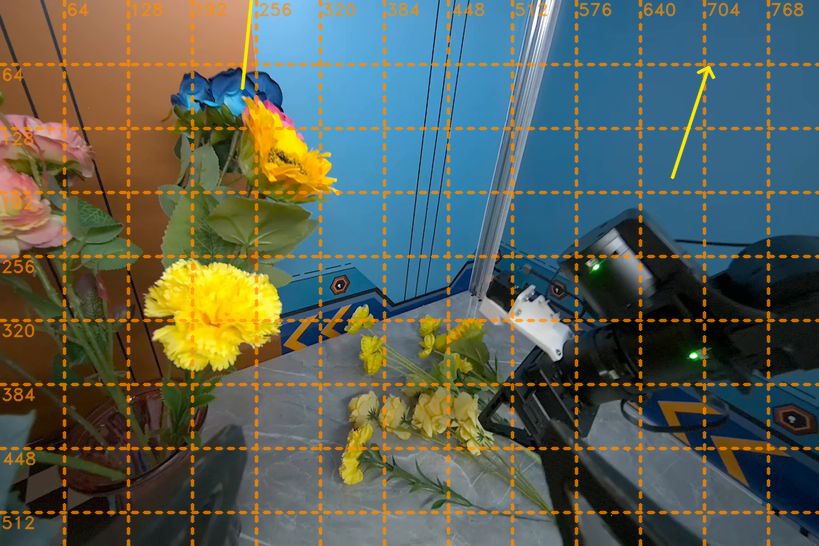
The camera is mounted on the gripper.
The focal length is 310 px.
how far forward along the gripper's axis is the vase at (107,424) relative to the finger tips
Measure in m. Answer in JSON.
{"answer_m": 0.12}
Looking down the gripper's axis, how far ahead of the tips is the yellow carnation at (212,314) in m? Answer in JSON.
{"answer_m": 0.08}
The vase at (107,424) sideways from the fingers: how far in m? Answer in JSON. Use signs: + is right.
{"right_m": -0.25}
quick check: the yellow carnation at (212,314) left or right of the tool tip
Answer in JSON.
{"answer": "left"}
